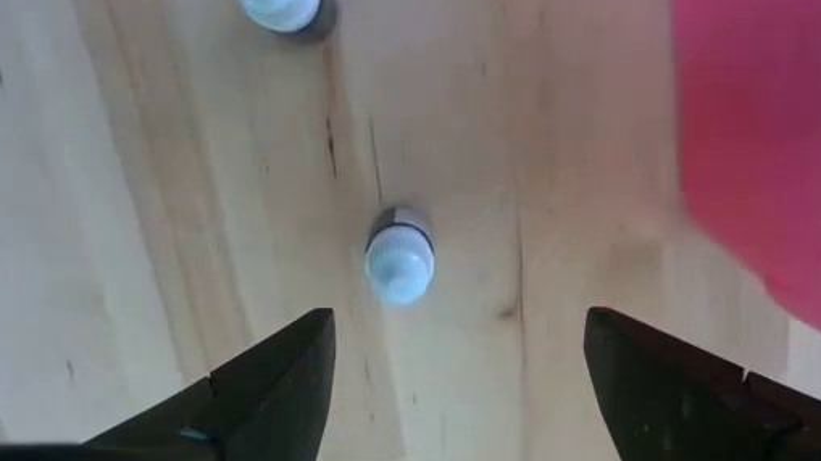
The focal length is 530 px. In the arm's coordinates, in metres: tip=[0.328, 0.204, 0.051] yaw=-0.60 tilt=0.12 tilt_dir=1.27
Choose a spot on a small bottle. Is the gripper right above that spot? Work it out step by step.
Small bottle: at (399, 252)
Spot straight below the gripper: (465, 264)
Offset right in the image ≈ -0.017 m
Offset up in the image ≈ 0.014 m
Image right, in the arm's axes = (cos(yaw), sin(yaw)) = (cos(-0.60), sin(-0.60)) = (0.825, -0.565)
Image up, in the arm's axes = (-sin(yaw), cos(yaw)) = (0.565, 0.825)
Move = offset right × image right + offset up × image up = -0.017 × (0.825, -0.565) + 0.014 × (0.565, 0.825) = (-0.006, 0.021) m
New position = tip + move = (0.328, 0.204) + (-0.006, 0.021) = (0.322, 0.225) m
Length of the move = √((-0.006)² + 0.021²) = 0.022 m
Lined up (within 0.02 m)? 0.022 ≥ 0.02, so no
